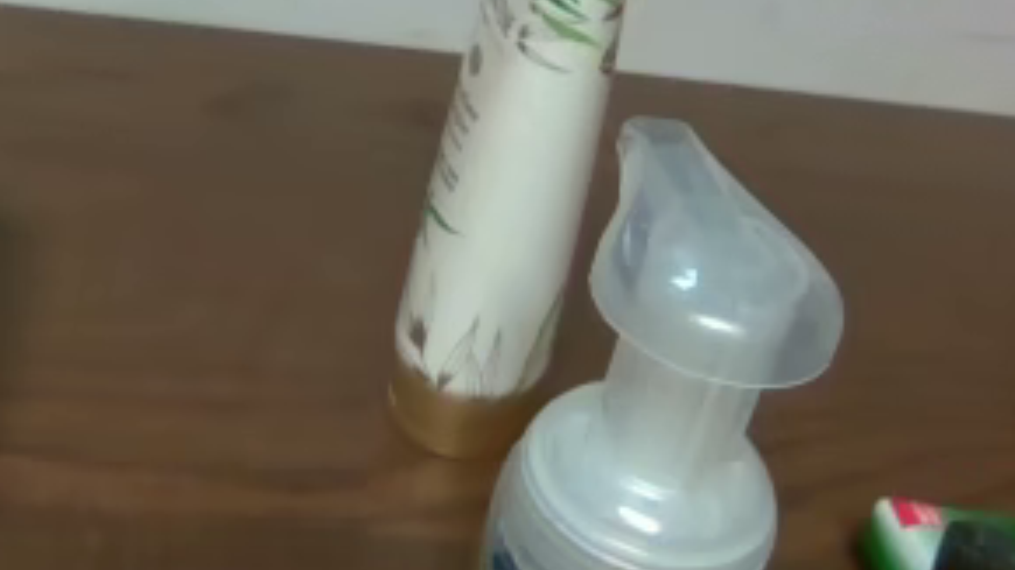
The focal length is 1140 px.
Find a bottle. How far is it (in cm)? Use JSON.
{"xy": [628, 529], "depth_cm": 16.6}
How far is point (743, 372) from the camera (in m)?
0.153
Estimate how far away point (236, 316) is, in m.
0.401
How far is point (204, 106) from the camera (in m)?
0.533
